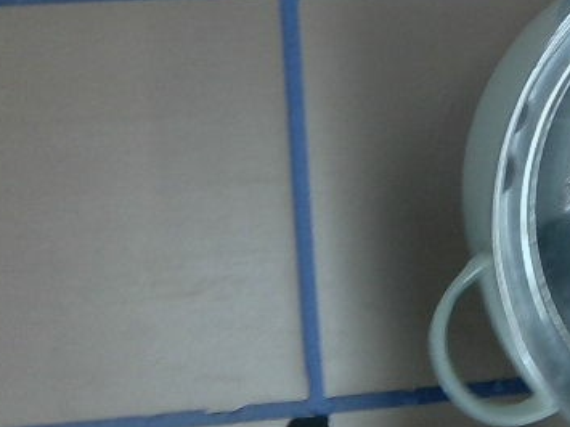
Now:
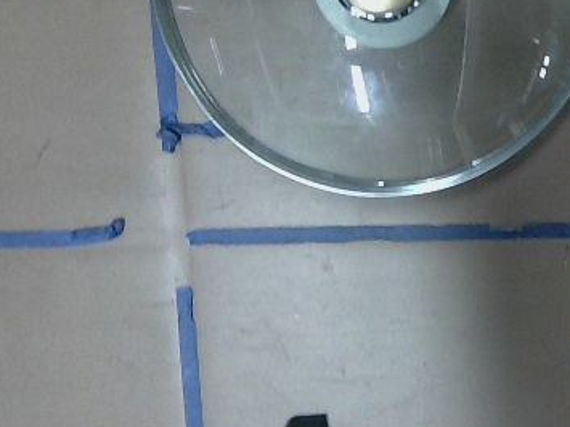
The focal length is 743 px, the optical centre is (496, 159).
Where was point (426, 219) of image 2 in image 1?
[137, 408]
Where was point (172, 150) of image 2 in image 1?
out of view
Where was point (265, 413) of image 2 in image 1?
out of view
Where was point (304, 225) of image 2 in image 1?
out of view
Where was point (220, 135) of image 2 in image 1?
out of view
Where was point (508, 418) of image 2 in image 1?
out of view
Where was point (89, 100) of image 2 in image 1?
out of view
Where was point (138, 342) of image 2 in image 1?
out of view
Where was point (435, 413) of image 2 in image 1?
out of view
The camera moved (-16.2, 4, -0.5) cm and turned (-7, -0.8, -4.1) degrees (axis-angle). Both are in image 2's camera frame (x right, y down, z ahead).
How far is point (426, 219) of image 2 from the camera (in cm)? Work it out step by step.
Same point in image 1: (137, 408)
Lens distortion: small
Without the rotation = (137, 408) rotated by (7, 0.8, 4.1) degrees = (147, 285)
Disparity in x = 147 − 426 = -279 px
Pixels from centre = 147 − 496 = -349 px
Depth = (focal length × move right − pixels from centre × move ahead) / disparity = (743 × (-16.2) − (-349) × (-0.5)) / (-279) = (-12036.6 − 174.5) / (-279) = -12211.1 / (-279) = 43.8 cm
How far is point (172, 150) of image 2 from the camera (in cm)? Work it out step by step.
Same point in image 1: out of view, so can't triangulate
Estimated depth ≈ 41.3 cm
